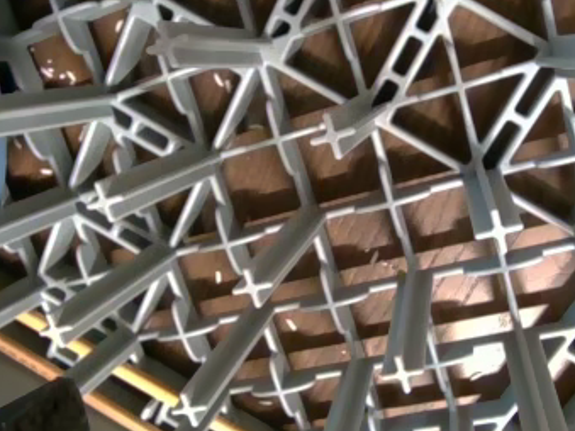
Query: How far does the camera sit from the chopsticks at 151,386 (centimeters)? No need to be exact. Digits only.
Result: 28
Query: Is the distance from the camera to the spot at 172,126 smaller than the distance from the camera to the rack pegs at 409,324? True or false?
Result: false
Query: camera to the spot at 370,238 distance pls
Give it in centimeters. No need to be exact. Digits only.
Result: 25
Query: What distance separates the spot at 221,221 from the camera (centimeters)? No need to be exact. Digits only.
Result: 26
